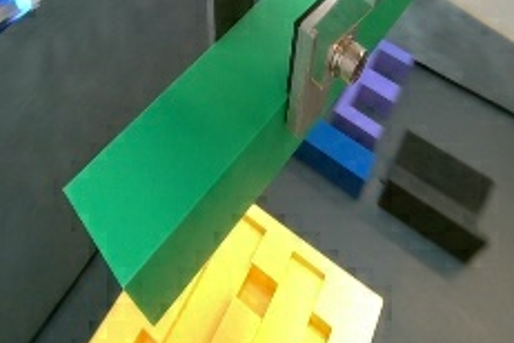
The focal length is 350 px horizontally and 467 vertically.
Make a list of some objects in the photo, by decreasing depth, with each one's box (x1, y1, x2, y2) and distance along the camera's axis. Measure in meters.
- purple notched block: [365, 40, 414, 85], 0.565 m
- black block: [378, 131, 494, 261], 0.472 m
- blue block: [296, 120, 376, 198], 0.453 m

